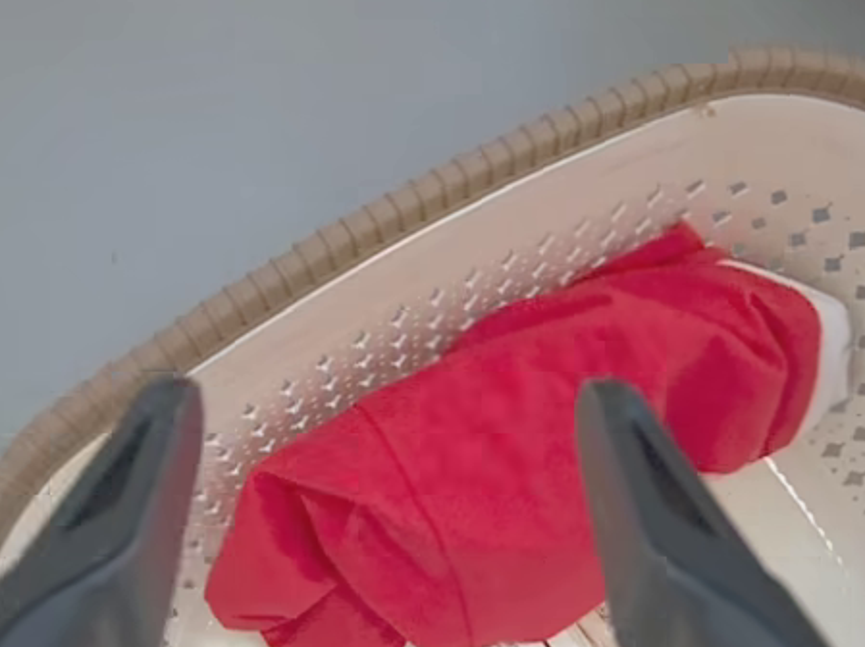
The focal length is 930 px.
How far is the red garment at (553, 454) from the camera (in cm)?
28.7
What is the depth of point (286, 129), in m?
0.400
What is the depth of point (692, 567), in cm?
8.1
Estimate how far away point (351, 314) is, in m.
0.240
